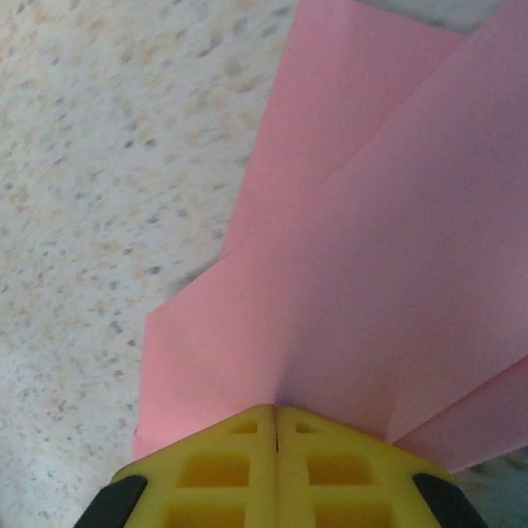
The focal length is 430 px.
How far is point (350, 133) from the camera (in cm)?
7.2
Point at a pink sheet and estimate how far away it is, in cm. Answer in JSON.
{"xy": [460, 237], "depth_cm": 6.2}
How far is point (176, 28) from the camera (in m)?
0.091
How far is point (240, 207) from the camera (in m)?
0.089
